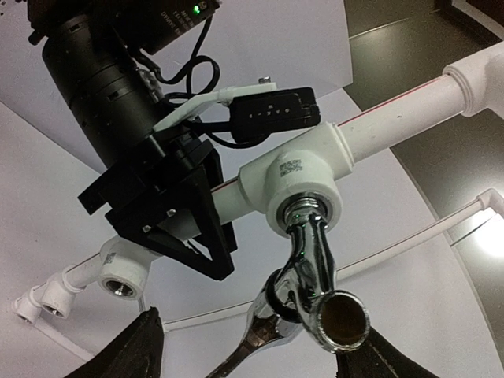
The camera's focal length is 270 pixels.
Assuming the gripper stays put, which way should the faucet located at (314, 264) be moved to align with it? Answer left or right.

left

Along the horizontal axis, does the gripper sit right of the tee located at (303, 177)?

nope

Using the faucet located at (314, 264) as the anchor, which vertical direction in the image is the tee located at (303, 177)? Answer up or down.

up

